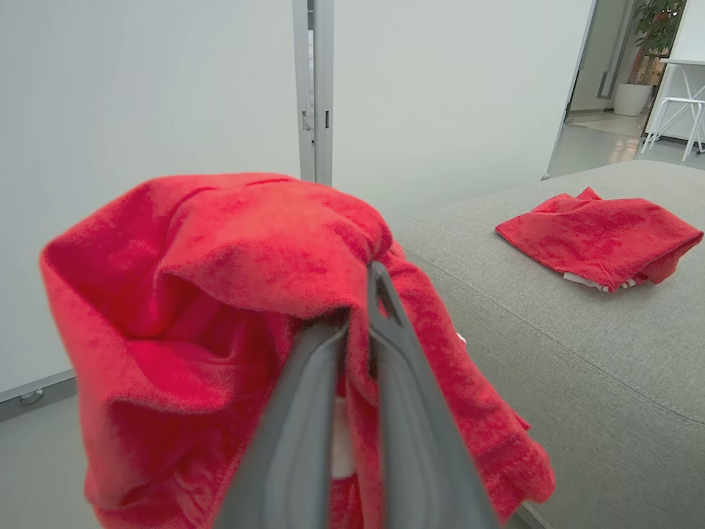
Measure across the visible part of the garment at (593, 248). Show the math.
Physical size ≈ 10.6 cm
Edges: (583, 282), (609, 200)
Apparent size = sqrt((609 - 583)^2 + (282 - 200)^2) = 86 px
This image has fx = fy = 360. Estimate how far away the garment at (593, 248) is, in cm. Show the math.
Depth = focal length * physical size / apparent size = 360 * 10.6 / 86 = 44.4 cm
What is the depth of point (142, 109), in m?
0.56
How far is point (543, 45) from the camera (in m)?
1.04
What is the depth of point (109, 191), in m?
0.58
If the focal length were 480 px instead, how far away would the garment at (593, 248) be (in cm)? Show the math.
Depth = focal length * physical size / apparent size = 480 * 10.6 / 86 = 59.2 cm
